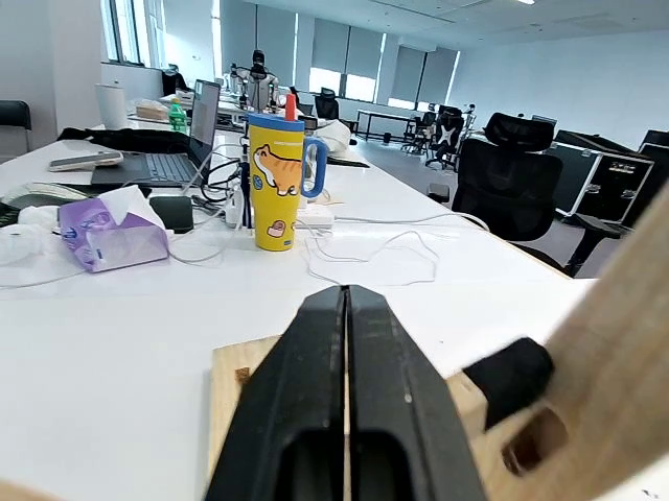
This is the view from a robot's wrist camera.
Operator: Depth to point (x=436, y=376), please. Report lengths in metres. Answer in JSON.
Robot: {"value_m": 0.063}
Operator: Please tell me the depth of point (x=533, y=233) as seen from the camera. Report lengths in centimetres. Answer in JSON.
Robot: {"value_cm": 153.5}
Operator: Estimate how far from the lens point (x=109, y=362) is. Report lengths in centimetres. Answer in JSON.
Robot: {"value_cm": 29.9}
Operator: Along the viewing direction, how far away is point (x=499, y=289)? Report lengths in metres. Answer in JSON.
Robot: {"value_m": 0.538}
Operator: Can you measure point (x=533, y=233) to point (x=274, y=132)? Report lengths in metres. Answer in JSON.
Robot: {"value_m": 1.485}
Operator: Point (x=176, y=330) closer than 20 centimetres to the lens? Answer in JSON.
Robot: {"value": false}
